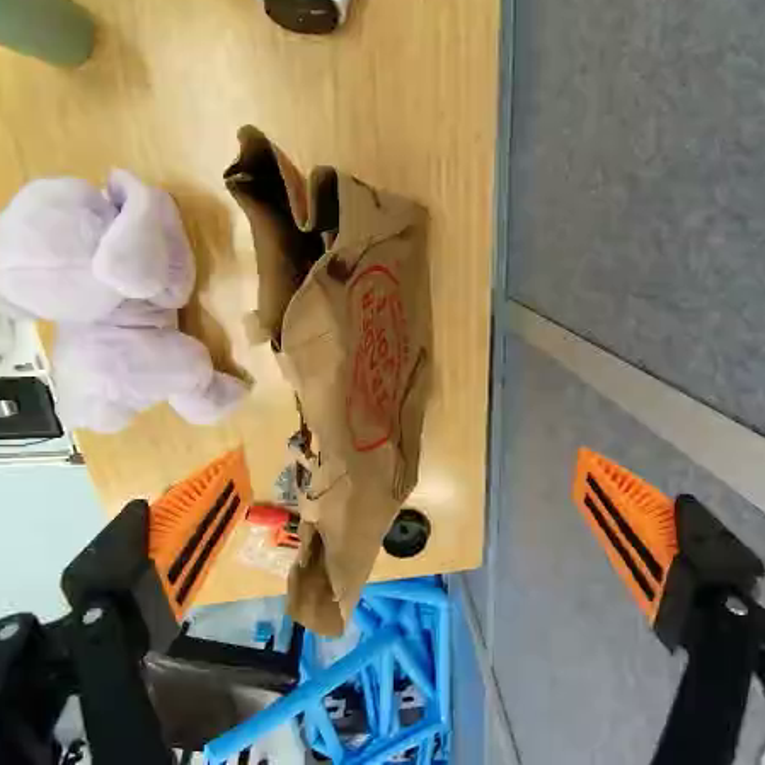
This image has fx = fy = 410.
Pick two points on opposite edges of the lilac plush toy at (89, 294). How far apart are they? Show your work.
Physical span ≈ 22.8 cm
Endpoints: (45, 179), (134, 413)
Span in the image = √((134 - 45)² + (413 - 179)²) = 250 px
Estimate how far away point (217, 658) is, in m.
1.089
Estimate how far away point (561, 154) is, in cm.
40.2
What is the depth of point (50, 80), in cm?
40.5
